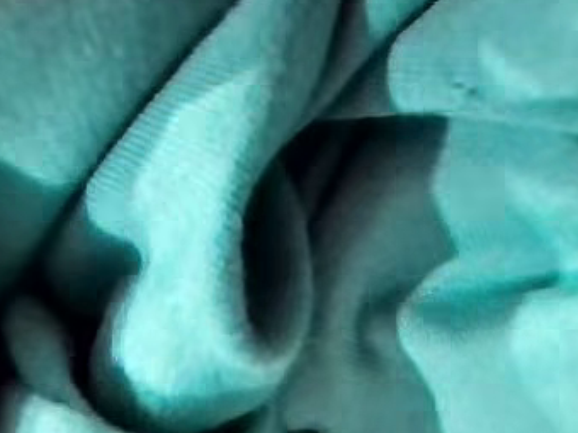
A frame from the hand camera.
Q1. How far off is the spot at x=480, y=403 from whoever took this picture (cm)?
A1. 7.7 centimetres

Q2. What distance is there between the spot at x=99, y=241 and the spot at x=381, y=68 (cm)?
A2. 4.0 centimetres

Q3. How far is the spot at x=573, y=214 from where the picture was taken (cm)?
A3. 6.5 centimetres

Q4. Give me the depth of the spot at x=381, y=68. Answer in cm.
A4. 6.4 centimetres

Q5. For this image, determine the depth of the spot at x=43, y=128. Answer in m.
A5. 0.054 metres

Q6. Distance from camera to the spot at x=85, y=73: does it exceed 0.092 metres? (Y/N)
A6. N

